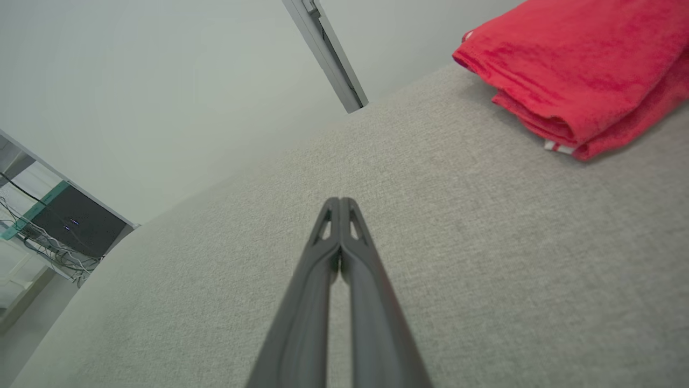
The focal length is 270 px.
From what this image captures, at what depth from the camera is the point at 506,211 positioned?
15.6 cm

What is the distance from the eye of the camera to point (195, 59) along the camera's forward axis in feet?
2.04

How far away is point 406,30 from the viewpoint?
568mm

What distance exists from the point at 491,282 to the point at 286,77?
25.35 inches

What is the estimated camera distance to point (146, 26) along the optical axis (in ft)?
1.90

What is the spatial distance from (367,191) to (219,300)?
0.528 feet

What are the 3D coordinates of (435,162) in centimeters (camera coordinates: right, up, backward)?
(7.4, 2.3, -21.3)

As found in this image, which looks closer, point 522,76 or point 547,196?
point 547,196

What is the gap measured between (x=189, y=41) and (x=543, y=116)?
71.6cm

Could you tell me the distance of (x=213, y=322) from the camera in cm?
21.3

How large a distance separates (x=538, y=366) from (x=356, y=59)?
63.6 cm

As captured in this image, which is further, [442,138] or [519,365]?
[442,138]

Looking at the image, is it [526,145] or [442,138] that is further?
[442,138]

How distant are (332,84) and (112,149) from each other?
720 millimetres

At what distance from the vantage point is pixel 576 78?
15.7cm

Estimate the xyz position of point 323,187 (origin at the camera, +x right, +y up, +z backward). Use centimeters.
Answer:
(-2.0, 0.3, -26.6)

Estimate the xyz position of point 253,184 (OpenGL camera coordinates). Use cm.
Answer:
(-12.6, 0.9, -37.0)

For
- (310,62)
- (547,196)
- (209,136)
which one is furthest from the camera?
(209,136)

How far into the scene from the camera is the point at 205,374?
0.18 meters

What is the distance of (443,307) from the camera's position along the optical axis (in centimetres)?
13.8

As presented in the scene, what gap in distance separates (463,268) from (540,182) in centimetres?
7.2

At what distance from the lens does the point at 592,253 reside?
121 mm

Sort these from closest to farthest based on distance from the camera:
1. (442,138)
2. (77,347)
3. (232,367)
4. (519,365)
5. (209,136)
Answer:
(519,365) → (232,367) → (442,138) → (77,347) → (209,136)
